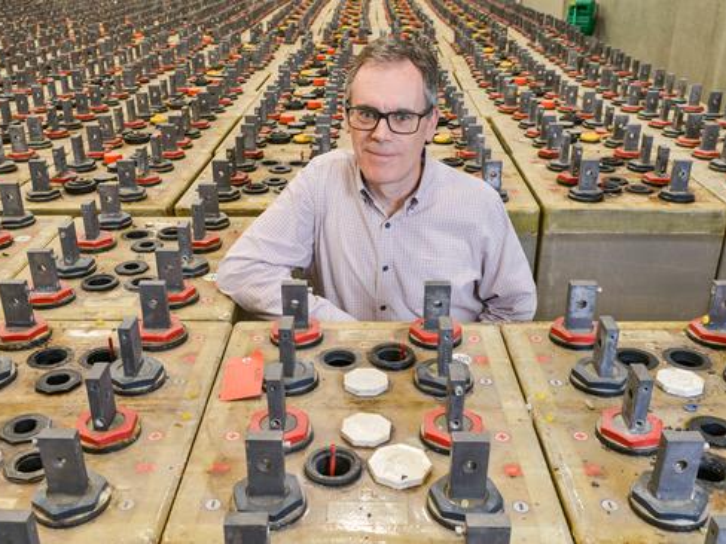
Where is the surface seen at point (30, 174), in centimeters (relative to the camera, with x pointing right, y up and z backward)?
(-146, 43, -313)

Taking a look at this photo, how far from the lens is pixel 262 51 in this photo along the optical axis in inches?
263

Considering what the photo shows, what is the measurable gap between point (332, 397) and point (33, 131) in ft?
9.65

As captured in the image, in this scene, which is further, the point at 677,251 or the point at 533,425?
the point at 677,251

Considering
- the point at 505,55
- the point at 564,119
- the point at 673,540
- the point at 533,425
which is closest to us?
the point at 673,540

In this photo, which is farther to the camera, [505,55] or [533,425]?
[505,55]

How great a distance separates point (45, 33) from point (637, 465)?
25.7 feet

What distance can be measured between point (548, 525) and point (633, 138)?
2.78 meters

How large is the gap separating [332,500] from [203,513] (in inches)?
9.0

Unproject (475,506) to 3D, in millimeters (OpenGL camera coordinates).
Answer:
(193, -405, -1274)

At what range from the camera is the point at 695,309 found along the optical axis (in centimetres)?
338

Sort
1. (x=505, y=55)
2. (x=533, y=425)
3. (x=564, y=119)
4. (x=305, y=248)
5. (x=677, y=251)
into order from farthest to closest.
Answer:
(x=505, y=55) > (x=564, y=119) > (x=677, y=251) > (x=305, y=248) > (x=533, y=425)

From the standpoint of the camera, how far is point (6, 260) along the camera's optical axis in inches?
92.1

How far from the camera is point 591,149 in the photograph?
12.6ft

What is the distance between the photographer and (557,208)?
9.92 feet

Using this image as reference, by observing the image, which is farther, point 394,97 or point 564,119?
point 564,119

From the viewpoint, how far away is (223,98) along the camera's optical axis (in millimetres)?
4930

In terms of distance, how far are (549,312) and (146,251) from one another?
192 cm

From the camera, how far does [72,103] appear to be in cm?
437

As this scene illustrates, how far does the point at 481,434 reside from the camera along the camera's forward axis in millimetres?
1256

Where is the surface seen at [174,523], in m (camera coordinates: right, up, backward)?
(-0.32, -0.43, -1.24)

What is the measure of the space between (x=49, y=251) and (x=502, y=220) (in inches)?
55.5

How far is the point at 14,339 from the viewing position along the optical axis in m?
1.79
